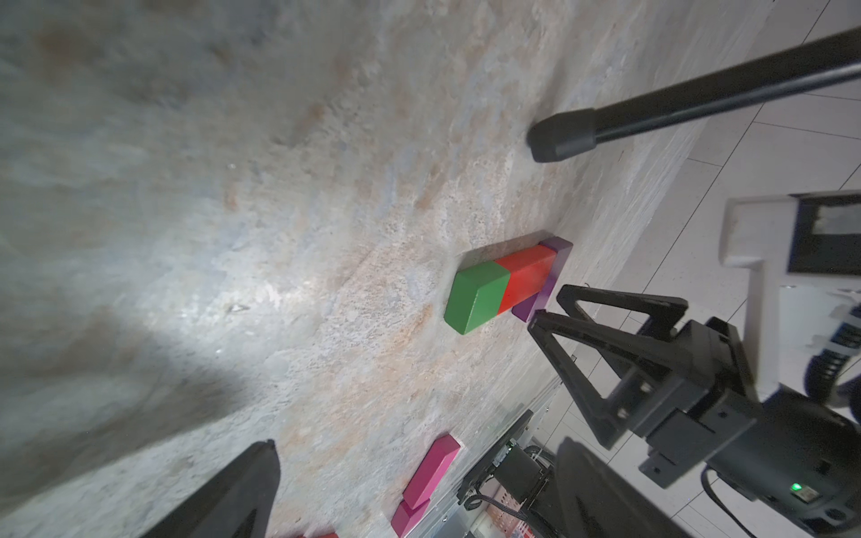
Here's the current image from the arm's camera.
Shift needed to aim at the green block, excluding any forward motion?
Correction is 1.2 inches right and 0.8 inches up.

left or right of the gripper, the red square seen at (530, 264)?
Right.

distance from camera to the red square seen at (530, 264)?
Close to 7.0 inches.

